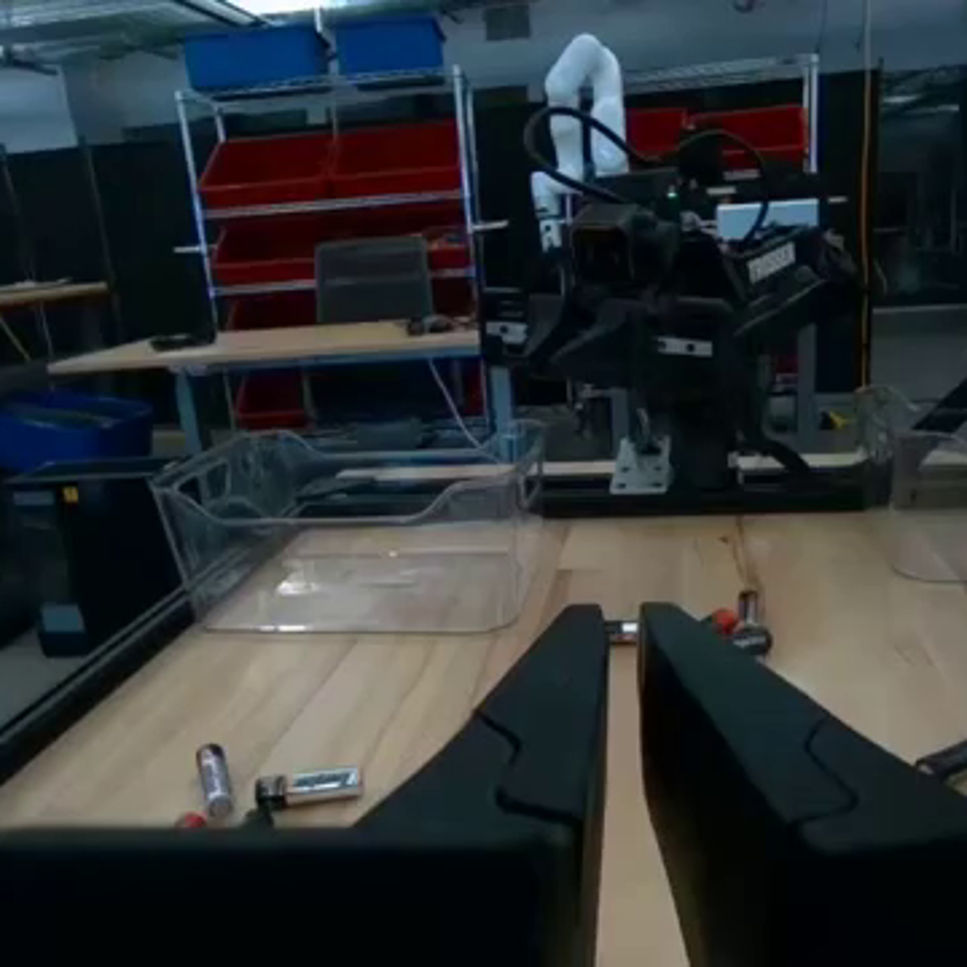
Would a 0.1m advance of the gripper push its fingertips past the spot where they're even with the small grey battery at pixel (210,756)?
no
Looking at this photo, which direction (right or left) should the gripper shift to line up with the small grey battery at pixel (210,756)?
left
